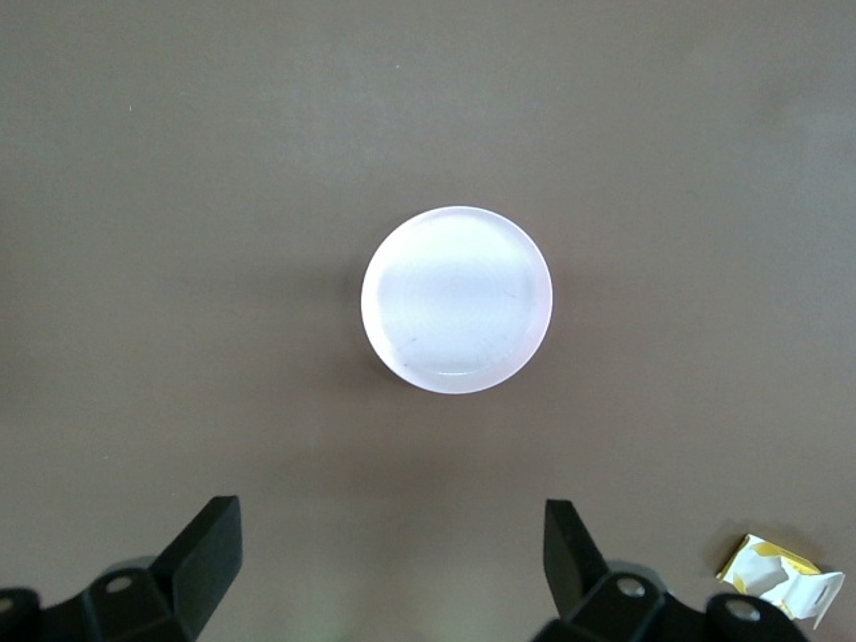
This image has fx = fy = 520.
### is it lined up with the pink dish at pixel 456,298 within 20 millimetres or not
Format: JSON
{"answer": false}

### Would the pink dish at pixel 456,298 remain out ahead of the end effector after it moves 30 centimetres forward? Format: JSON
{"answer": true}

